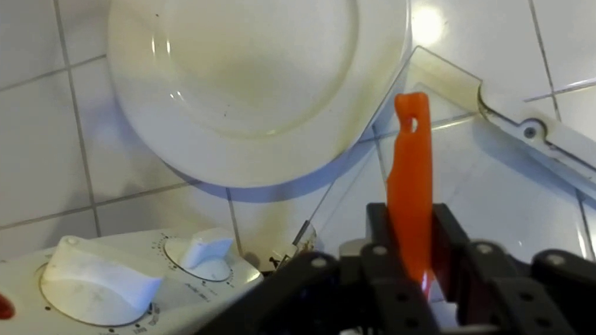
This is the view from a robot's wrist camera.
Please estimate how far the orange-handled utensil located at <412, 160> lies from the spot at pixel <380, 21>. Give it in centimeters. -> 13.9 centimeters
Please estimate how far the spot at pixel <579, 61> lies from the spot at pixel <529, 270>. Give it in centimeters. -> 19.4 centimeters
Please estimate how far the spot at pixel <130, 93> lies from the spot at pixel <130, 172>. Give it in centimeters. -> 6.1 centimeters
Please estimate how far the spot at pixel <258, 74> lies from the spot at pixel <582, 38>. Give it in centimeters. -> 20.7 centimeters
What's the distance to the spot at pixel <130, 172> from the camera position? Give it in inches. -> 13.3 inches
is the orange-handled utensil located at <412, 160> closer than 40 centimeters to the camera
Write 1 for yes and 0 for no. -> 1
